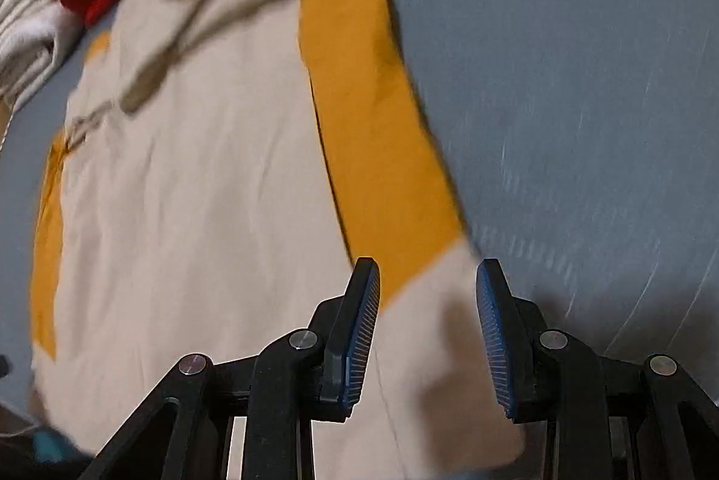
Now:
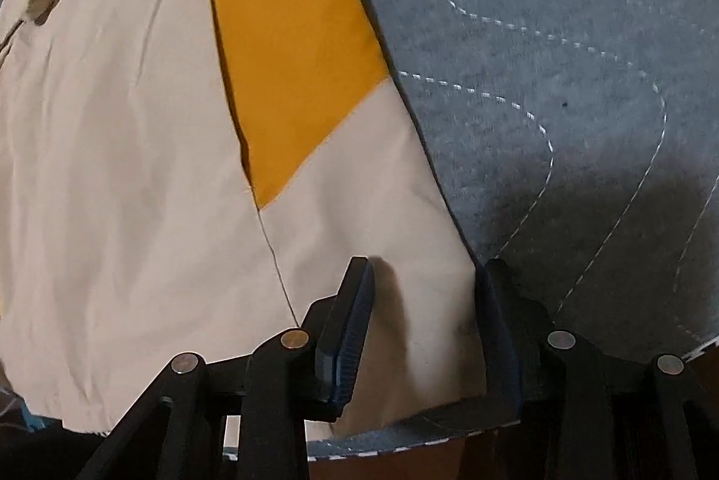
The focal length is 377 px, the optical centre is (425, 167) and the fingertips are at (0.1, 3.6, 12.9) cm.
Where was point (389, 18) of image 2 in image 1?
[464, 190]
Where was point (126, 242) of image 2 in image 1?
[244, 341]
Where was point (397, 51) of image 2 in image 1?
[470, 217]
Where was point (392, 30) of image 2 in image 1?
[466, 200]
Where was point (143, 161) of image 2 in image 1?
[265, 282]
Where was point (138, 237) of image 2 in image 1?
[258, 339]
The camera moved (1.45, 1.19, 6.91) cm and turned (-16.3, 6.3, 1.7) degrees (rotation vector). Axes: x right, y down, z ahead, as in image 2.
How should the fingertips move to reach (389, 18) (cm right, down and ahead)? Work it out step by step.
Same point in image 1: (464, 190)
Lens distortion: too large to triangulate
Depth by eye ~ 13.8 cm
Right of the camera ~ -1.4 cm
Down from the camera ~ -5.8 cm
From the fingertips = (right, down, depth) - fingertips = (-1.4, -5.8, 13.8) - (0.1, 3.6, 12.9) = (-1.5, -9.4, 0.9) cm
If I closed now, would that point be between the fingertips? no
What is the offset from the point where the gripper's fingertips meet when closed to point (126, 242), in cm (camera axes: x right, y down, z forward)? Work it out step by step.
Same point in image 1: (244, 341)
Lens distortion: too large to triangulate
Depth by eye ~ 13.9 cm
Right of the camera ~ -14.7 cm
Down from the camera ~ 3.7 cm
From the fingertips = (right, down, depth) - fingertips = (-14.7, 3.7, 13.9) - (0.1, 3.6, 12.9) = (-14.8, 0.1, 1.0) cm
If I closed now, would that point be between the fingertips? no
